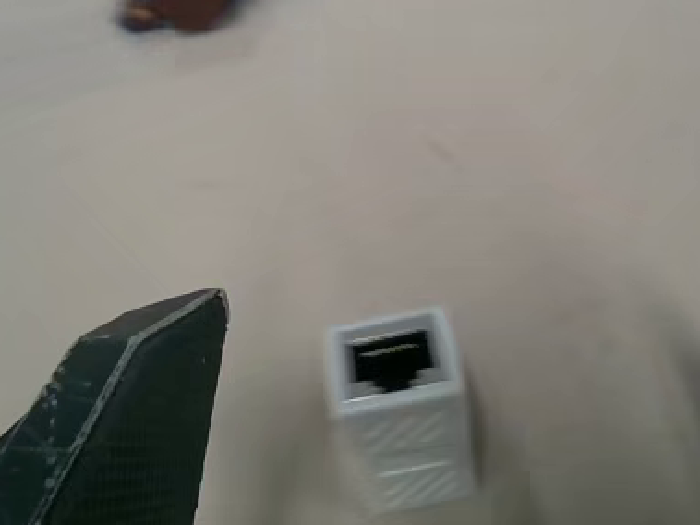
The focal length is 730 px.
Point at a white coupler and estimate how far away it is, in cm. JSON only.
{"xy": [401, 405], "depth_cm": 10.9}
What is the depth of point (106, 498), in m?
0.064
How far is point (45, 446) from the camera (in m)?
0.062
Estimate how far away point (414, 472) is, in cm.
12.1
